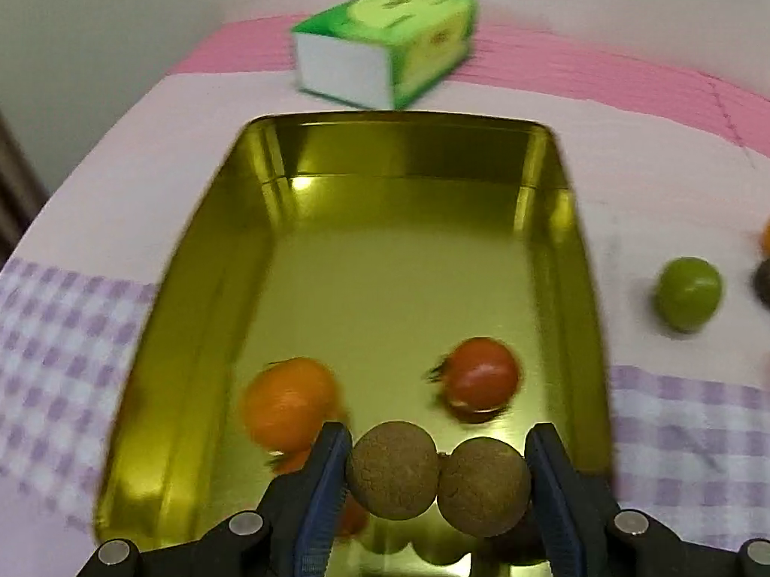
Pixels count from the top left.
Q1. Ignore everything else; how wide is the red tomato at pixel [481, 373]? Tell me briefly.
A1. Best guess: 1.3 inches.

